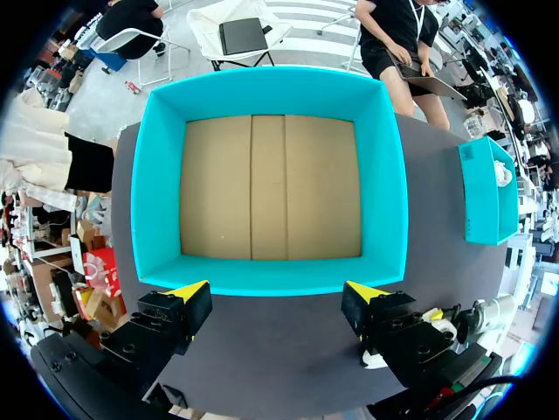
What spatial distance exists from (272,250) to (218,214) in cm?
11.8

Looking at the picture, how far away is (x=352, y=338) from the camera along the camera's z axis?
0.34 meters

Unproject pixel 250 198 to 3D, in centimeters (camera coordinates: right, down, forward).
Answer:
(-5.0, -2.9, 33.1)

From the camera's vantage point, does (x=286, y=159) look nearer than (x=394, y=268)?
No

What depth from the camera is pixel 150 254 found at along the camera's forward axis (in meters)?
0.23

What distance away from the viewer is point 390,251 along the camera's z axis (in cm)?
23.0

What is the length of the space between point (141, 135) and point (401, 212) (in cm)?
37.9

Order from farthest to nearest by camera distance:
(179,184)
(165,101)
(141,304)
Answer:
(179,184)
(165,101)
(141,304)

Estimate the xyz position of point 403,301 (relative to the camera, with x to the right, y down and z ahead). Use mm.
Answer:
(58, 41, 65)

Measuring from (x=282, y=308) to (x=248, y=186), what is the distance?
247 mm

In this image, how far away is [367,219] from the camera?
12.25 inches

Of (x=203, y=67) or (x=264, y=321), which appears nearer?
(x=264, y=321)

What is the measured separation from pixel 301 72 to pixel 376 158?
0.18 metres

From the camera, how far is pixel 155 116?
0.22m

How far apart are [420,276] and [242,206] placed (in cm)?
45.6

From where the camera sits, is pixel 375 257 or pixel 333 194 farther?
pixel 333 194

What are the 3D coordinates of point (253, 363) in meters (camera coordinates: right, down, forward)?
(-0.059, 0.363, 0.339)

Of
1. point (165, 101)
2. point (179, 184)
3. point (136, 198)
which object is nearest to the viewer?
point (136, 198)

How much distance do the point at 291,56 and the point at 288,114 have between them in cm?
138.3

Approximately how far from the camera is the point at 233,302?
0.34 m

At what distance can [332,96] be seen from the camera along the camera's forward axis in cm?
25.7

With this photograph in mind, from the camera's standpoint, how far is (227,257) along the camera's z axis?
1.080ft

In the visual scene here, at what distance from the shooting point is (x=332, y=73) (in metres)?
0.20
